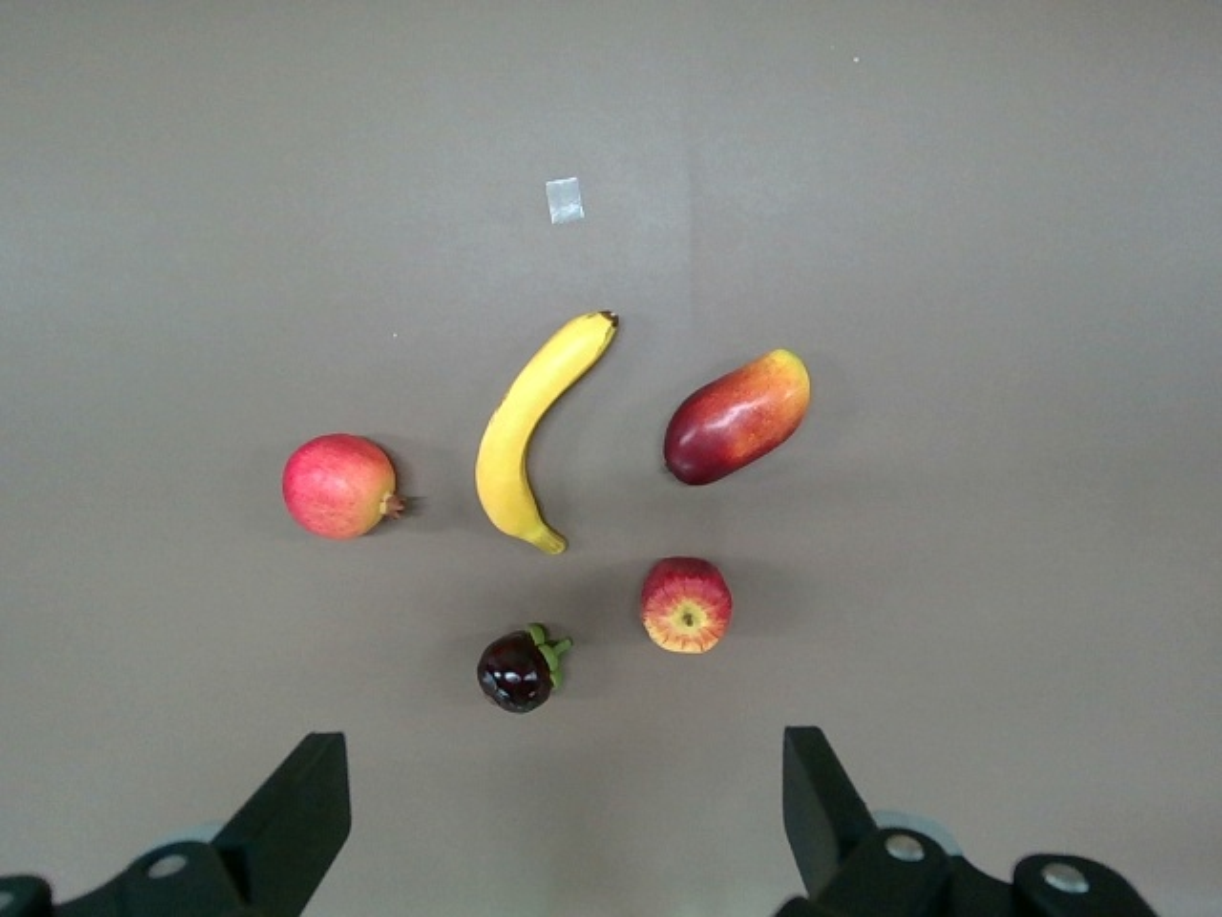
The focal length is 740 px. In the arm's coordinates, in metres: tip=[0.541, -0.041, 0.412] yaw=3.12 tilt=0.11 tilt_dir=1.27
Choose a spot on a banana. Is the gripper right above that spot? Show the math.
Banana: at (575, 348)
Going straight down, the gripper lands at: (620, 440)
Gap right in the picture ≈ -0.030 m
Gap up in the picture ≈ 0.072 m
Picture right, in the arm's axes = (cos(yaw), sin(yaw)) = (cos(3.12), sin(3.12)) = (-1.000, 0.022)
Picture up, in the arm's axes = (-sin(yaw), cos(yaw)) = (-0.022, -1.000)
Move = gap right × picture right + gap up × picture up = -0.030 × (-1.000, 0.022) + 0.072 × (-0.022, -1.000) = (0.028, -0.073) m
New position = tip + move = (0.541, -0.041) + (0.028, -0.073) = (0.569, -0.114) m
Length of the move = √(0.028² + (-0.073)²) = 0.078 m
Lined up (within 0.02 m)? 0.078 ≥ 0.02, so no
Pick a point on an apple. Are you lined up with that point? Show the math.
Apple: at (684, 593)
Going straight down, the gripper lands at: (620, 440)
Gap right in the picture ≈ 0.045 m
Gap up in the picture ≈ -0.105 m
Picture right, in the arm's axes = (cos(yaw), sin(yaw)) = (cos(3.12), sin(3.12)) = (-1.000, 0.022)
Picture up, in the arm's axes = (-sin(yaw), cos(yaw)) = (-0.022, -1.000)
Move = gap right × picture right + gap up × picture up = 0.045 × (-1.000, 0.022) + (-0.105) × (-0.022, -1.000) = (-0.043, 0.106) m
New position = tip + move = (0.541, -0.041) + (-0.043, 0.106) = (0.498, 0.065) m
Length of the move = √((-0.043)² + 0.106²) = 0.114 m
Lined up (within 0.02 m)? 0.114 ≥ 0.02, so no
